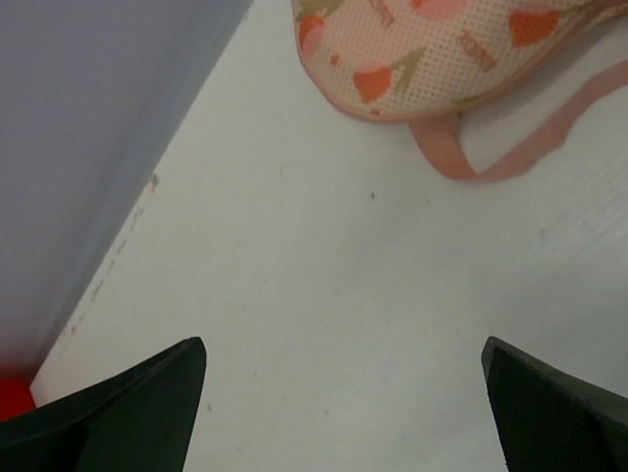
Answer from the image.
Relative to my gripper, is the laundry bag at [430, 41] on the left or the right? right
How much further along its pointing direction must the tool tip go to reach the level of the laundry bag at [430, 41]? No need to be exact. around 166 millimetres
